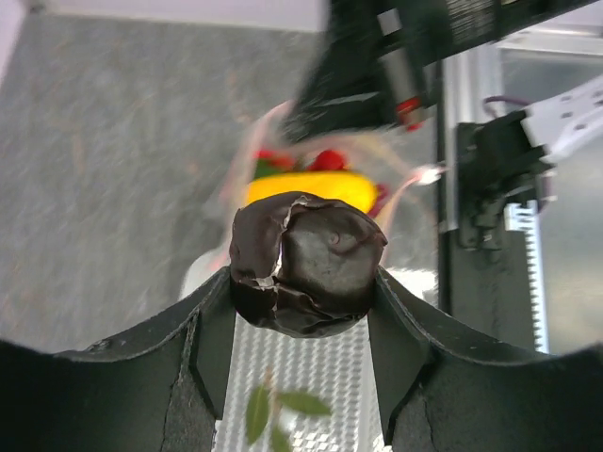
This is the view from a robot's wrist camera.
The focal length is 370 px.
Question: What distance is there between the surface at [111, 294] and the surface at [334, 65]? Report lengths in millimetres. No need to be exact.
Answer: 449 mm.

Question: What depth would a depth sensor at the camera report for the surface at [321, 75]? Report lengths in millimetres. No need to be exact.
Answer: 216 mm.

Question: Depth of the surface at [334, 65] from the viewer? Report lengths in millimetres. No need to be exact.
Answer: 209 mm.

